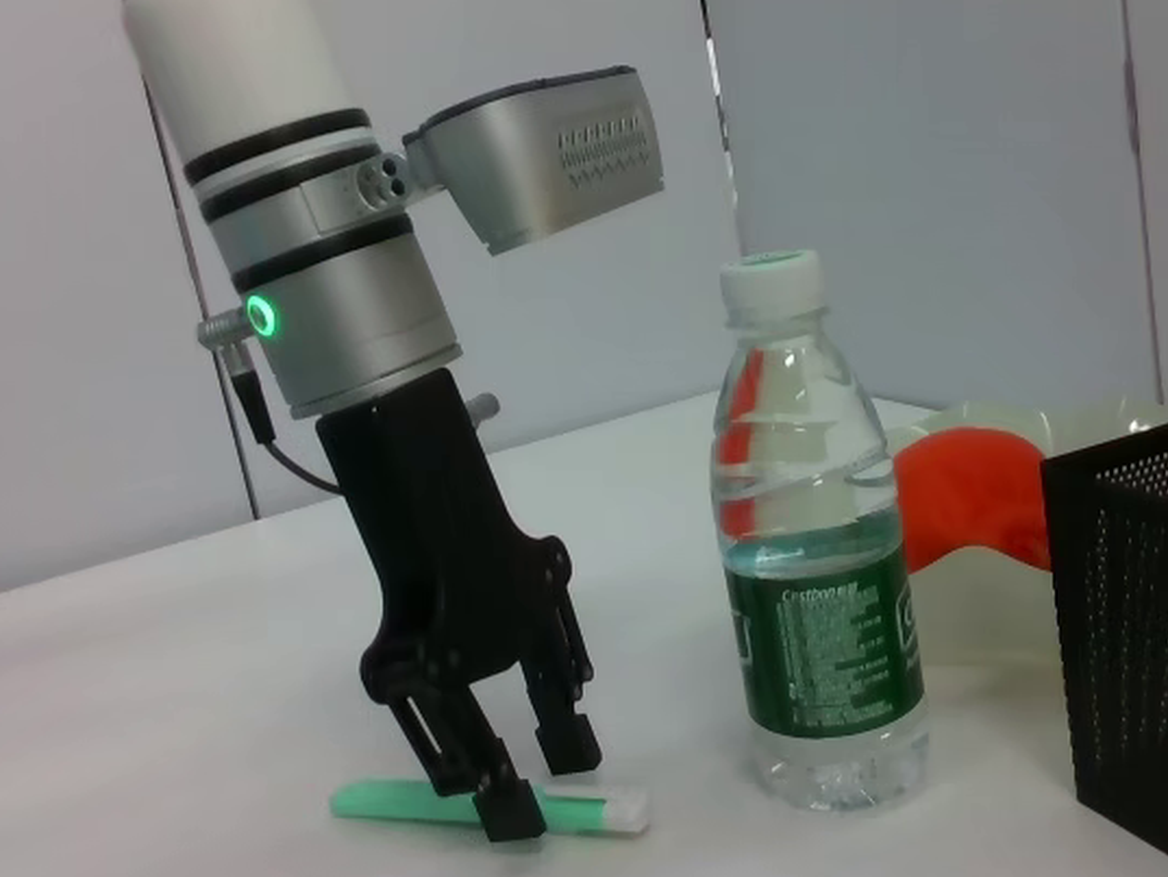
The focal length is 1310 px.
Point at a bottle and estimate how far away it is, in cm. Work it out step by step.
Position in the image: (808, 523)
Edge pixels: (770, 256), (849, 807)
Size in pixels = √((849 - 770)² + (807 - 256)²) = 557 px
Real size ≈ 17.9 cm
Distance from the camera = focal length × real size / size in pixels = 1310 × 17.9 / 557 = 42.1 cm
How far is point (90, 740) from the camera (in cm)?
58.9
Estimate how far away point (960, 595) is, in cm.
48.4
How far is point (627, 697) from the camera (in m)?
0.542
